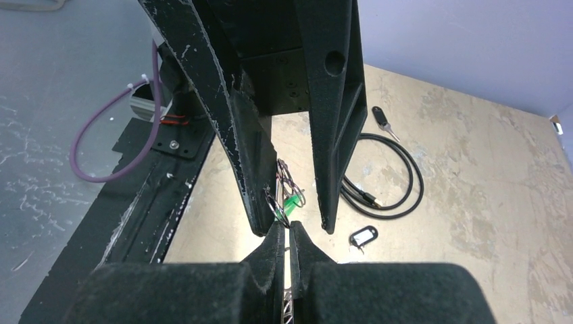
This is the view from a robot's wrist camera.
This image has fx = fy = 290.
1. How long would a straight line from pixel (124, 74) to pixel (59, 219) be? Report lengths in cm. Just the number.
26.4
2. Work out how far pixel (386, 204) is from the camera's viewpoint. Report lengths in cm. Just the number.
47.2
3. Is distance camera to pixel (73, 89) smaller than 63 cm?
yes
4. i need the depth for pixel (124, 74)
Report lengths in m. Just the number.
0.502
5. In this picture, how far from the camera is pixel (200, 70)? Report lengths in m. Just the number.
0.123
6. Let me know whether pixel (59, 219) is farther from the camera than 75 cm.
no
